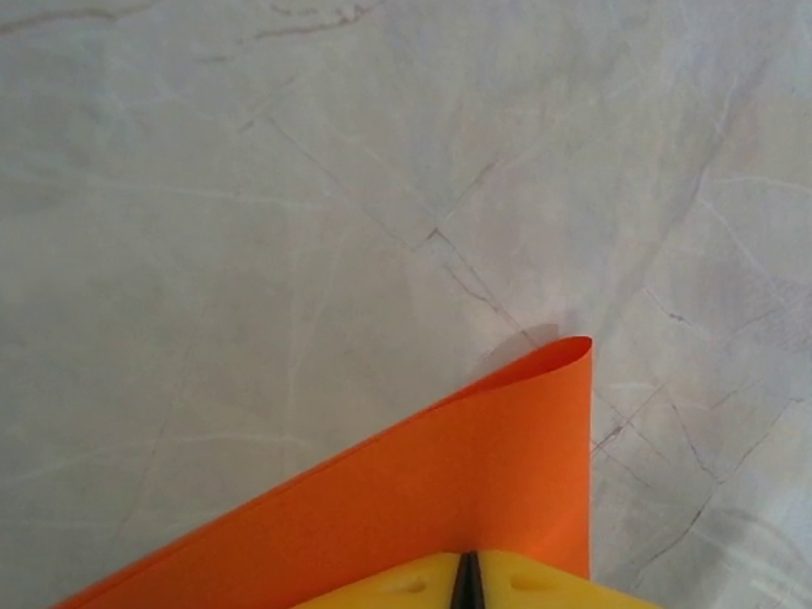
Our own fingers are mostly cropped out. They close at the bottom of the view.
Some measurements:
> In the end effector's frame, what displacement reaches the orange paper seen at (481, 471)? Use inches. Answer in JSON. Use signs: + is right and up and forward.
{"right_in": 0.1, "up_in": 0.7, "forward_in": 0.1}
